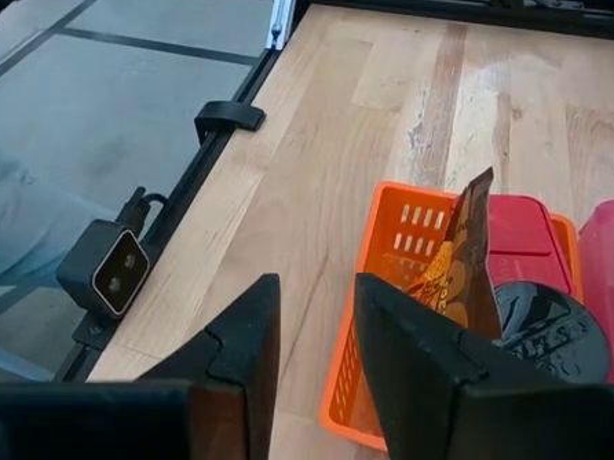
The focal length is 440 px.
To center on the dark round lid, the arm must translate right.
Measured left/right from the fingertips, the orange basket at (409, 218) sits seven centimetres right.
The approach depth from the fingertips to the orange basket is about sixteen centimetres.
